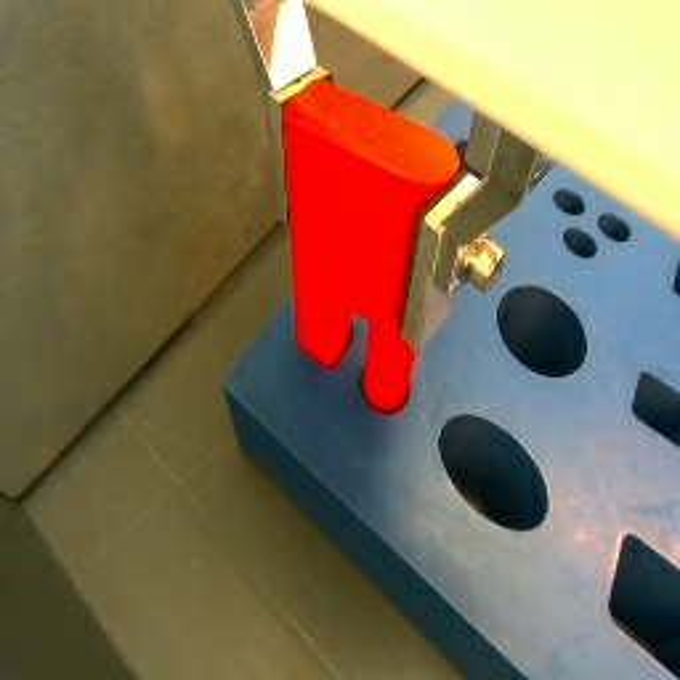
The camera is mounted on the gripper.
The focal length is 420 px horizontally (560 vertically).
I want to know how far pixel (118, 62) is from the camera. 233 mm.
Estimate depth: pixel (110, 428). 229 mm.
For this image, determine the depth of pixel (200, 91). 262 mm.
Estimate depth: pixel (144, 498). 212 mm.
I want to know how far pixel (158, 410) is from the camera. 235 mm.
